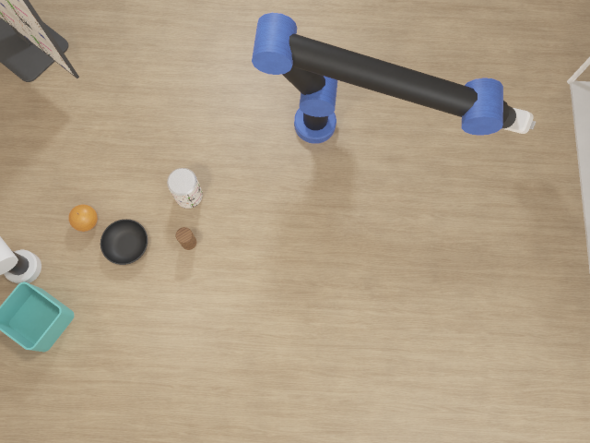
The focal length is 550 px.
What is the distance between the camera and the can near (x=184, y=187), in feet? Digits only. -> 4.5
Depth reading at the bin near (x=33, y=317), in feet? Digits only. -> 4.5
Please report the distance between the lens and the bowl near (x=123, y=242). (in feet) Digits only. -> 4.7
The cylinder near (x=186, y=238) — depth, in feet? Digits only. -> 4.5
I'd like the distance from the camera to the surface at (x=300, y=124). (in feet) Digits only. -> 4.9
